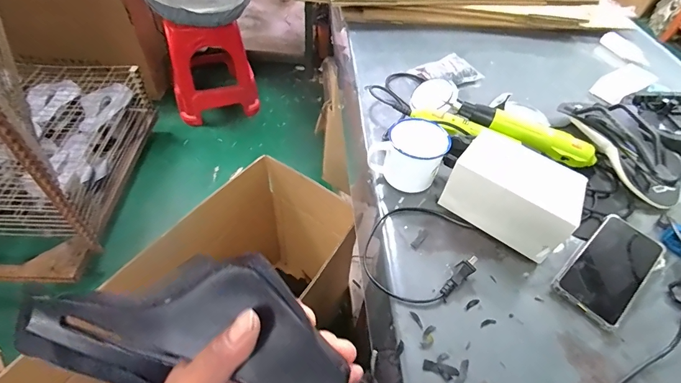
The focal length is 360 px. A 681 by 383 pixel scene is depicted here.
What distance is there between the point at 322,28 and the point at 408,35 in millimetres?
1267

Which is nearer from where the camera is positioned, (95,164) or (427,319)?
(427,319)

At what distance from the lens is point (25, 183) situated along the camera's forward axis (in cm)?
107.7

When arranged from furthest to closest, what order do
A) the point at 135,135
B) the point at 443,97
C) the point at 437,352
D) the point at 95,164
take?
the point at 135,135 → the point at 95,164 → the point at 443,97 → the point at 437,352

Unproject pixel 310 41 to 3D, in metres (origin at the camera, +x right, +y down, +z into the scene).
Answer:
(-0.163, -0.825, 2.014)

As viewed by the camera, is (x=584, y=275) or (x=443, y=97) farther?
(x=443, y=97)

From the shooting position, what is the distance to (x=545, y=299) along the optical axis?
1.522 ft

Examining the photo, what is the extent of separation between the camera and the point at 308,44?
6.583 ft

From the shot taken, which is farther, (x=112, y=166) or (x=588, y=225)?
(x=112, y=166)

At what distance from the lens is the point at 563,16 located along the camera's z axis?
91.7 centimetres

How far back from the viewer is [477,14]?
3.020 feet

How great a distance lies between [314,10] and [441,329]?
190.5 cm

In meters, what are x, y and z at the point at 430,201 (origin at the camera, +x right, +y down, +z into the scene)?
(0.143, 0.015, 0.579)

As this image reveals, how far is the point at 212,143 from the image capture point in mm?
1725

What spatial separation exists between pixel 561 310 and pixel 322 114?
94.2 cm

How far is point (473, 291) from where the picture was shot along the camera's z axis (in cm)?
46.0

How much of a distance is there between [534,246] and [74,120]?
1.556 m

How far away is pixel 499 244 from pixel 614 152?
0.947ft

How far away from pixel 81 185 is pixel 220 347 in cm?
125.7

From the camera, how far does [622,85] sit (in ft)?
2.460

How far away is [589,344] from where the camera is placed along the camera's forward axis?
0.430m

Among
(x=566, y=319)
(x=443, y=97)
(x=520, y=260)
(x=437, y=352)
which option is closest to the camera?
(x=437, y=352)

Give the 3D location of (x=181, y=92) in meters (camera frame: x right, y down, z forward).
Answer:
(-0.736, -0.458, 1.685)
